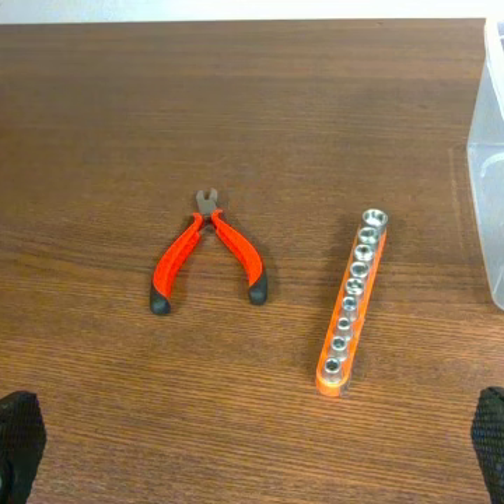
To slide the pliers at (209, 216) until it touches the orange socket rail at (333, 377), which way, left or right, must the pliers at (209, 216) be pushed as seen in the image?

right

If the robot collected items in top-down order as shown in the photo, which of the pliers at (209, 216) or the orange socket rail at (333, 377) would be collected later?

the orange socket rail

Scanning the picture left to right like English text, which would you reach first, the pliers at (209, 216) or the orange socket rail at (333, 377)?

the pliers

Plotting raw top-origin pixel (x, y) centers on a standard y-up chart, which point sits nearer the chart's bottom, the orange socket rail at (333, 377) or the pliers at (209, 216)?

the pliers

